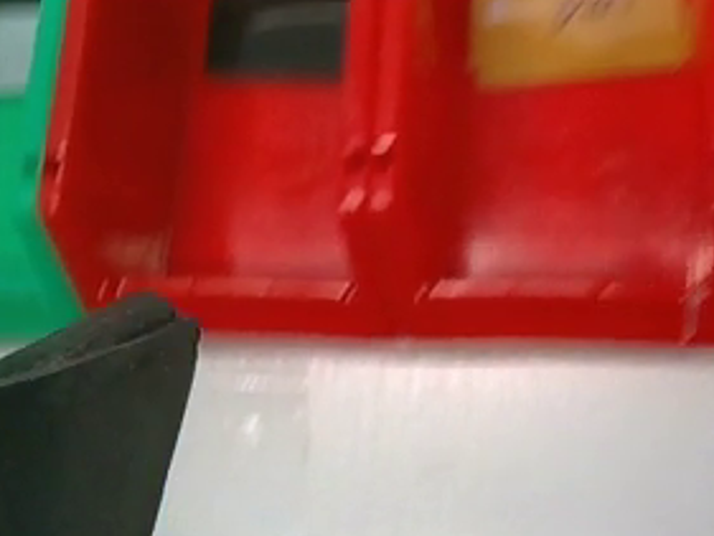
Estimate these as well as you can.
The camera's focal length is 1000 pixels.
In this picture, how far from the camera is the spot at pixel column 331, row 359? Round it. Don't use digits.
Forty-one centimetres.
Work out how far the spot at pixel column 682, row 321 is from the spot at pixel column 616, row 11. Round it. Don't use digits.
Fourteen centimetres.
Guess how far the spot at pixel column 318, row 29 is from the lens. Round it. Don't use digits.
Forty-three centimetres.
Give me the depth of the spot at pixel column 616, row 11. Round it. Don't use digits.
Thirty-nine centimetres.
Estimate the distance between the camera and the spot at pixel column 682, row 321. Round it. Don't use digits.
Thirty-four centimetres.
